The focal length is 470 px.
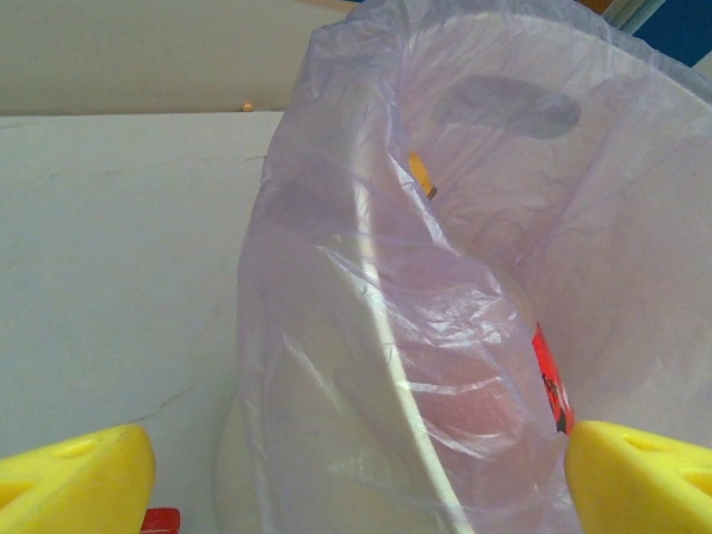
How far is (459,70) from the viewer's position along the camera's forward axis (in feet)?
0.633

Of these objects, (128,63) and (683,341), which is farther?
(128,63)

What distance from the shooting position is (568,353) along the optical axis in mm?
313

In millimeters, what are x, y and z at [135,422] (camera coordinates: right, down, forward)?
(-154, 109, 322)

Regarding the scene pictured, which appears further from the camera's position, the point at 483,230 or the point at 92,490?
the point at 483,230

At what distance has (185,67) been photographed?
18.34 inches

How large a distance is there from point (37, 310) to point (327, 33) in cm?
31.7

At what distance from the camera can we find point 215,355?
369 millimetres

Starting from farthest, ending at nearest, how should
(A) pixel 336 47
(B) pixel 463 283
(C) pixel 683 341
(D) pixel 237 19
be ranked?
(D) pixel 237 19 → (C) pixel 683 341 → (A) pixel 336 47 → (B) pixel 463 283

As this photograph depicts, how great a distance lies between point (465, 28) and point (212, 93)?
1.315 feet

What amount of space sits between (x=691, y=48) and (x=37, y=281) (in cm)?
81.6

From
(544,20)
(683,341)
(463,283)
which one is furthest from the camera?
(683,341)

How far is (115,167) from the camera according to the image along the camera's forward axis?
41.9 cm

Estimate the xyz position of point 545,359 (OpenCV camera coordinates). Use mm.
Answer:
(93, 46, 231)

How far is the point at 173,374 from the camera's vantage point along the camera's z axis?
0.348 meters

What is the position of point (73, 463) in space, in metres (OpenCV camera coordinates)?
(-0.045, 0.031, 0.073)

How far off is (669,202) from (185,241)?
35.4 centimetres

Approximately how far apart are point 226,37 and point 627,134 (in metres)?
0.380

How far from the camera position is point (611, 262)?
0.275 m

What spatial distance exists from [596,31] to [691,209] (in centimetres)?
10.3

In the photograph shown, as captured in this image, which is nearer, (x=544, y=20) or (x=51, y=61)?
(x=544, y=20)

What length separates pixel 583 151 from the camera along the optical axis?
0.242 meters

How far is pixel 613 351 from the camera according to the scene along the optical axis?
290 millimetres
